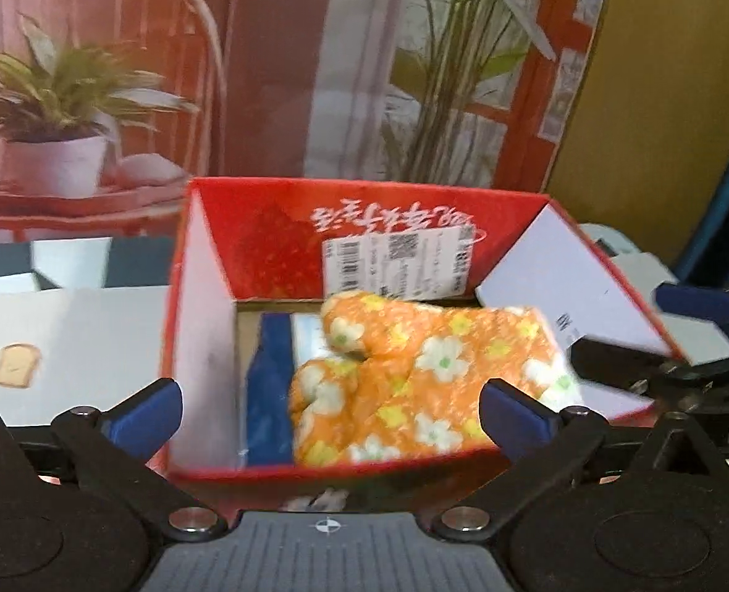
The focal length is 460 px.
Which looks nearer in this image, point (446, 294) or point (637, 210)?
point (446, 294)

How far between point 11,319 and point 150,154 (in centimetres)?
27.6

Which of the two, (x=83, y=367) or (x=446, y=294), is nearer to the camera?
(x=83, y=367)

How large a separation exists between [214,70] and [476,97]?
339 mm

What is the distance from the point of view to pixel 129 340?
0.341m

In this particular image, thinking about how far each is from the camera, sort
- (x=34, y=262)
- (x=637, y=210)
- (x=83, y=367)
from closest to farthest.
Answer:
(x=83, y=367)
(x=34, y=262)
(x=637, y=210)

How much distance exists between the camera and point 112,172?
0.502 metres

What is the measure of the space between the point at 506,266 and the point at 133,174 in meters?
0.450

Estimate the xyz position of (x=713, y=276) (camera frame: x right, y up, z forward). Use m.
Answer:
(0.594, 0.024, 0.619)

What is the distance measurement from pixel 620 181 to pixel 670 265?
182 millimetres

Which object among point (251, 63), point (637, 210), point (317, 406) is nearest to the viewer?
point (317, 406)

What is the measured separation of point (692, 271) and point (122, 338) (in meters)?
0.812

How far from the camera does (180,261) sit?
0.233 metres

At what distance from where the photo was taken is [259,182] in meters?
0.313

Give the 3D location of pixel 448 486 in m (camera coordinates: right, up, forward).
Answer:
(0.037, -0.083, 0.187)

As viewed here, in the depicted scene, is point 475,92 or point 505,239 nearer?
point 505,239

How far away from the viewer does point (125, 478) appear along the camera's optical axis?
0.068 meters

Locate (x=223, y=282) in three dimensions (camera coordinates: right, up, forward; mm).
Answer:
(-112, 10, 356)

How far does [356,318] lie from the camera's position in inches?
11.93

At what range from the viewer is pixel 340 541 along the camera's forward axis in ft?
0.180

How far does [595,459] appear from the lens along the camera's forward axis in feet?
0.265

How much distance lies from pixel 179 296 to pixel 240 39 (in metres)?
0.367

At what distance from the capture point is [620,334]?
0.292m
